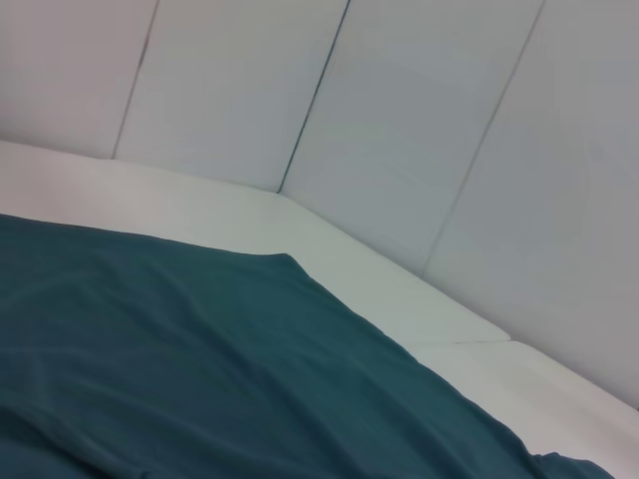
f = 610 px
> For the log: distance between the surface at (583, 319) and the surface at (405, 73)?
Somewhere around 53.2 cm.
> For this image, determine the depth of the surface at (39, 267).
It's 53.2 cm away.
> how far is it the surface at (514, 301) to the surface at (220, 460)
Roughly 68.4 cm.
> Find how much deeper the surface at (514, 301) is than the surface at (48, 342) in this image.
Approximately 52.1 cm.
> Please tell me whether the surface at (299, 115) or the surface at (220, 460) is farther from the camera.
Farther: the surface at (299, 115)
